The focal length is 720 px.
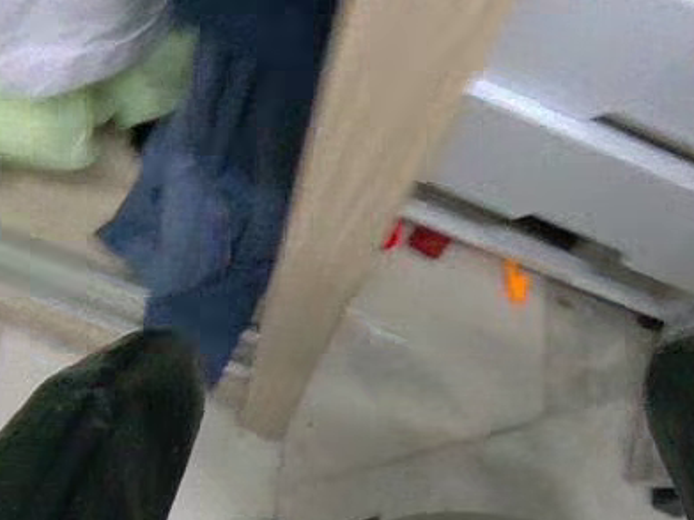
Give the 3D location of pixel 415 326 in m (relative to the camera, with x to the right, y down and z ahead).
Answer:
(0.078, 0.078, 0.830)

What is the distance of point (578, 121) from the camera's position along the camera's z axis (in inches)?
25.10

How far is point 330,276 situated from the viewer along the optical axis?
1.319 ft

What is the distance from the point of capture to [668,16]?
53.1cm

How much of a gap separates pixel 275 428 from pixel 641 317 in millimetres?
497

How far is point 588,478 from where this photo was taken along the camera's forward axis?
2.603 feet

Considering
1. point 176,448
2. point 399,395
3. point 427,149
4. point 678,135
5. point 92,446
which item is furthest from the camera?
point 399,395

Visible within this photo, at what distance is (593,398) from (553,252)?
183 mm

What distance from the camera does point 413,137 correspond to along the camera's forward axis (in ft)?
0.92

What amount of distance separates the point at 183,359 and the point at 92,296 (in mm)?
636

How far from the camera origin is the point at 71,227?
0.69m

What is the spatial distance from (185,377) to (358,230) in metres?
0.26

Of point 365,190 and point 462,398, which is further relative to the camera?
point 462,398

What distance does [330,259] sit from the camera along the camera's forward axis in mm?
385

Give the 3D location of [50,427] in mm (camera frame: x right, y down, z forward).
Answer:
(-28, 16, 68)

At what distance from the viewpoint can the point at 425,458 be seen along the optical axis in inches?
30.01

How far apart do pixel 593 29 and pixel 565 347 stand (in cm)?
42.3

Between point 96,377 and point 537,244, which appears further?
point 537,244

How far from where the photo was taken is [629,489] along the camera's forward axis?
2.612 feet

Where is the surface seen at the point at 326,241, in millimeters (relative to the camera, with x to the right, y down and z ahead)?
(-10, -8, 368)

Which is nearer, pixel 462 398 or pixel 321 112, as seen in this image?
pixel 321 112

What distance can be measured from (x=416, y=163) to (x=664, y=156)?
1.431 feet

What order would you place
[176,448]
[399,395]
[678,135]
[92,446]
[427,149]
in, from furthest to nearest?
1. [399,395]
2. [678,135]
3. [427,149]
4. [176,448]
5. [92,446]
